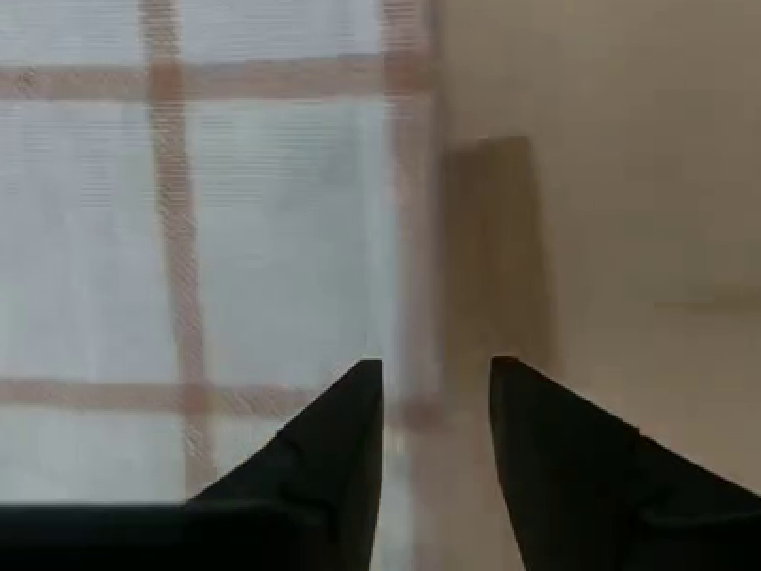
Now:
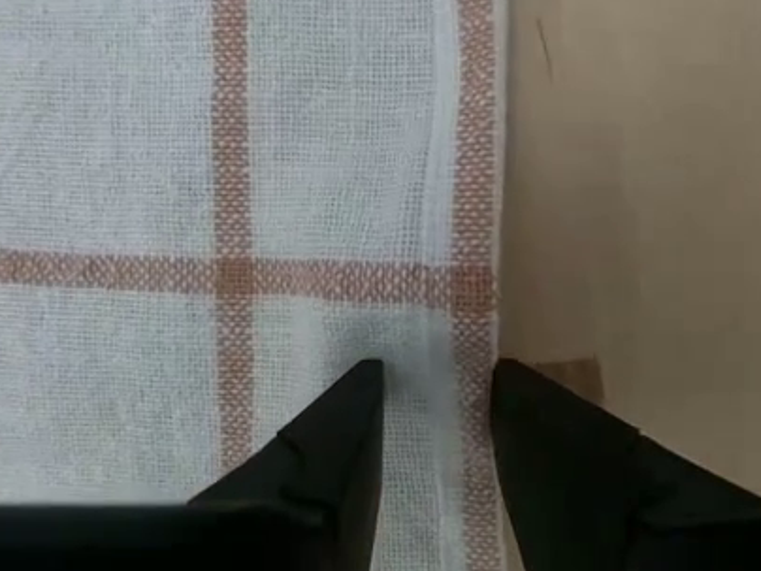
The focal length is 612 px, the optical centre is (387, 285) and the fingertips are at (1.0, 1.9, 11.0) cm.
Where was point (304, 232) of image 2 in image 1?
[232, 33]
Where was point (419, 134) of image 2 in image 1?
out of view
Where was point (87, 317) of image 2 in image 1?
[32, 125]
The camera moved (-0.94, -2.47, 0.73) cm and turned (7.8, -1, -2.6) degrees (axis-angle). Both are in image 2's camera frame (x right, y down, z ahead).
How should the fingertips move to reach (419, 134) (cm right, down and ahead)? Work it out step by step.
Same point in image 1: out of view, so can't triangulate
Depth ~ 11.2 cm
Right of the camera = (x - centre x) * depth / focal length = (419 - 387) * 11.2 / 612 = 0.6 cm
Down from the camera = (y - centre y) * depth / focal length = (134 - 285) * 11.2 / 612 = -2.8 cm
Offset = (right, down, depth) - fingertips = (0.6, -2.8, 11.2) - (1.0, 1.9, 11.0) = (-0.4, -4.7, 0.2) cm
Would closing now pinch that exact spot? no
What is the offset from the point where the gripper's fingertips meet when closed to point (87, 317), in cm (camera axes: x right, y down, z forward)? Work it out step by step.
Same point in image 1: (32, 125)
Lens distortion: small
Corrected for the turn = (32, 125) rotated by (-7.8, 1, 2.6) degrees = (61, 198)
Disparity in y = 198 - 317 = -119 px
Pixels from centre = 198 - 285 = -87 px
Depth = (focal length * move down - pixels from centre * move ahead) / disparity = (612 * (-2.47) - (-87) * 0.73) / (-119) = (-1511.64 - (-63.51)) / (-119) = -1448.13 / (-119) = 12.2 cm
Right of the camera = (x - centre x) * depth / focal length = (87 - 387) * 12.2 / 612 = -6.0 cm
Down from the camera = (y - centre y) * depth / focal length = (317 - 285) * 12.2 / 612 = 0.6 cm
Offset = (right, down, depth) - fingertips = (-6.0, 0.6, 12.2) - (1.0, 1.9, 11.0) = (-7.0, -1.3, 1.2) cm
Would closing now pinch that exact spot? no
